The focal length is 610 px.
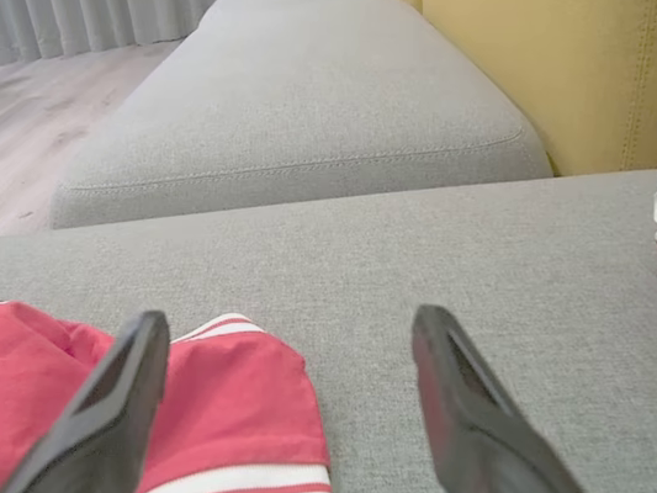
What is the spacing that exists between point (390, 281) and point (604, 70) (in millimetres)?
398

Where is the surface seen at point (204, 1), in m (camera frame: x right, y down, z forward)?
(-0.731, -1.424, 3.558)

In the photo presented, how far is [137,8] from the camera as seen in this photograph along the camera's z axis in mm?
3553

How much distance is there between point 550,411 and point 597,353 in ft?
0.142

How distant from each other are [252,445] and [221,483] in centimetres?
1.7

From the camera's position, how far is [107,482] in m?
0.076

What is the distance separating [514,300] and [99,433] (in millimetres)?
248

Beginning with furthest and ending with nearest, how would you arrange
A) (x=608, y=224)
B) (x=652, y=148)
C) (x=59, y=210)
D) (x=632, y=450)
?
(x=59, y=210) > (x=652, y=148) > (x=608, y=224) > (x=632, y=450)

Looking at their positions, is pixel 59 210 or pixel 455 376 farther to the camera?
pixel 59 210

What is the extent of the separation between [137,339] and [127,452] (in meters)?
0.020

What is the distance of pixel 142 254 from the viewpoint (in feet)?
1.243

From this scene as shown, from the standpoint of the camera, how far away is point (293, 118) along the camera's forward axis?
2.265ft

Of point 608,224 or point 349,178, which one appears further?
point 349,178

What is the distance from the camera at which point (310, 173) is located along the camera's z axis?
0.630 metres

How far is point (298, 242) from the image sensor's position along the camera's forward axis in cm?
37.4

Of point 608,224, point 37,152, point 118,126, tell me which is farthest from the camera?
point 37,152

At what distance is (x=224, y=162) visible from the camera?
64.2 cm

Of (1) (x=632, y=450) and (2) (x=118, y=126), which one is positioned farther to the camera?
(2) (x=118, y=126)

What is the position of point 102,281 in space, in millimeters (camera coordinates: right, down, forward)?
(-134, 21, 349)

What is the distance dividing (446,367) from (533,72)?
71.8 centimetres

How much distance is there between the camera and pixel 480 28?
968mm

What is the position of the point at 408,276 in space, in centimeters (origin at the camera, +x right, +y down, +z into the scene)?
(4.1, 1.6, 32.1)

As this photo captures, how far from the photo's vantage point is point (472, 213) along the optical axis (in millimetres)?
394
